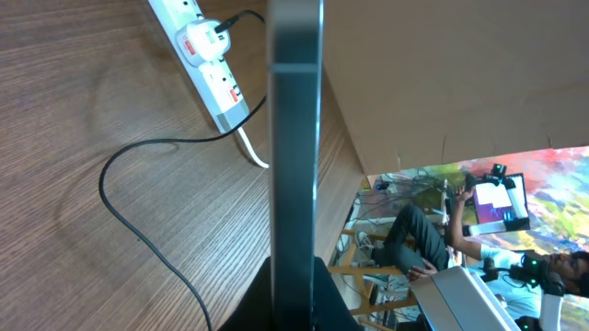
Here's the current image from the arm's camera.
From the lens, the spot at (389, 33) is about 65.6 centimeters away.
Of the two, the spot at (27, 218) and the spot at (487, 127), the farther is the spot at (487, 127).
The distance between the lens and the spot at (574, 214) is 213.6 centimeters.
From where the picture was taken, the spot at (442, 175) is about 228.0 centimeters away.
